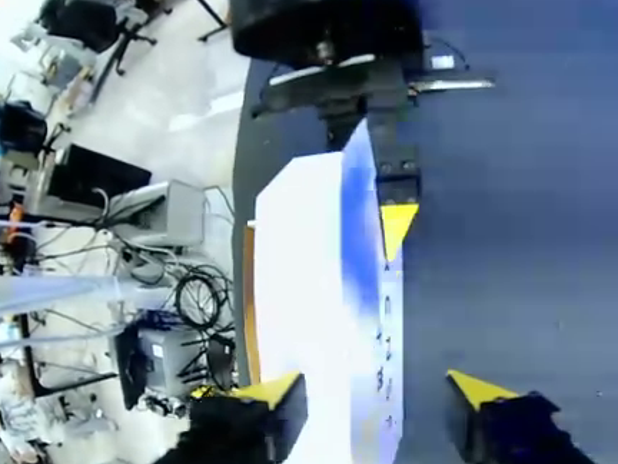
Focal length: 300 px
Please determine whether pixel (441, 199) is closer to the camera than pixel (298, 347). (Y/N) N.
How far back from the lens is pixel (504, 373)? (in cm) 21.8
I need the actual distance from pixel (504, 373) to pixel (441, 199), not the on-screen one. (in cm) 18.3
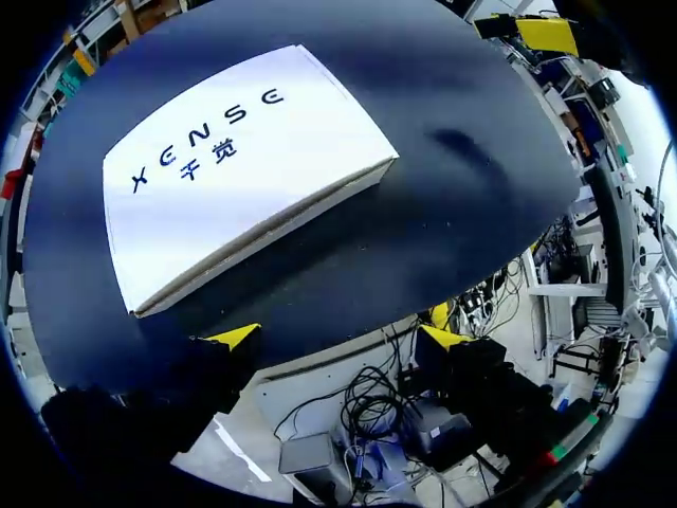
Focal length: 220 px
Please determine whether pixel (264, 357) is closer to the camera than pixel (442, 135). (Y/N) Y.
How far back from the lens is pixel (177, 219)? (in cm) 10.3
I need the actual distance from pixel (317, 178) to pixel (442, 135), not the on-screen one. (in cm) 14.4
